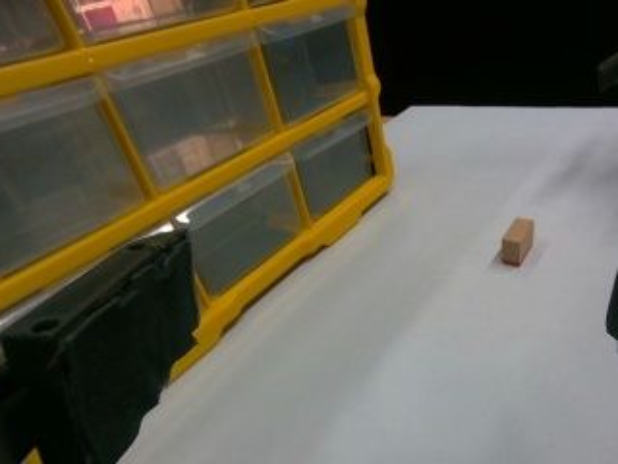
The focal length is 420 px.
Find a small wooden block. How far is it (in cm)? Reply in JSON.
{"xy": [518, 238], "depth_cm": 32.8}
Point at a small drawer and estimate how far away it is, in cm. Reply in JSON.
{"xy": [188, 95], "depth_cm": 28.7}
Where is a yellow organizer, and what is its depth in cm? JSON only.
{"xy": [157, 116], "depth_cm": 27.3}
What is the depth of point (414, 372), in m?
0.268
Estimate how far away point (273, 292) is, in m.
0.365
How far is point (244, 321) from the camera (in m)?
0.339
